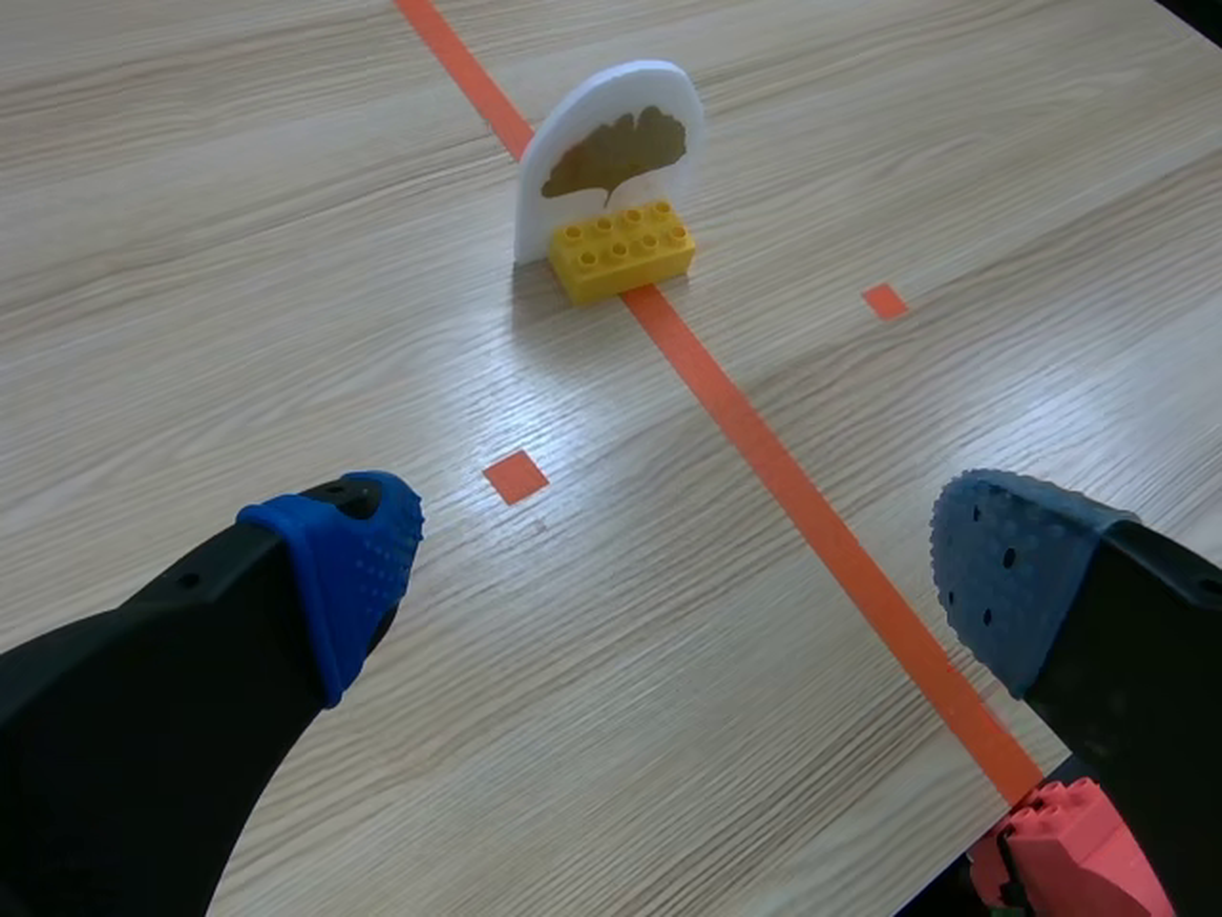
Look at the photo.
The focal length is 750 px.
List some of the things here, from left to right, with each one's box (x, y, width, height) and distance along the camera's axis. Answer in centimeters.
yellow toy brick: [548, 201, 147, 105], 35.1 cm
red toy brick: [970, 778, 202, 139], 24.7 cm

